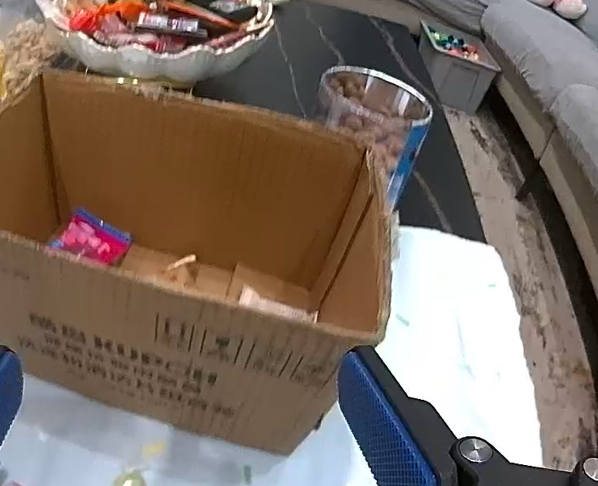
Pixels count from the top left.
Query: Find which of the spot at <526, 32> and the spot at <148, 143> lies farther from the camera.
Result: spot at <526, 32>
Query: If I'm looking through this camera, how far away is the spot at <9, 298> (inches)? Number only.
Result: 8.2
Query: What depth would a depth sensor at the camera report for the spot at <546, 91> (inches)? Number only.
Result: 46.3
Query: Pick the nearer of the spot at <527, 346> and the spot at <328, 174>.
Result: spot at <328, 174>
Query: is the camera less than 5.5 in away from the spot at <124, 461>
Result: nope
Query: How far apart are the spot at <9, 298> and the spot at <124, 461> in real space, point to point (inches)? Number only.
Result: 5.1
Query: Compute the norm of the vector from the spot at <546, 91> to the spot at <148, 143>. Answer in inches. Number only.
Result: 48.9
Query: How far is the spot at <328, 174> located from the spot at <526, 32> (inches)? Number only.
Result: 56.1
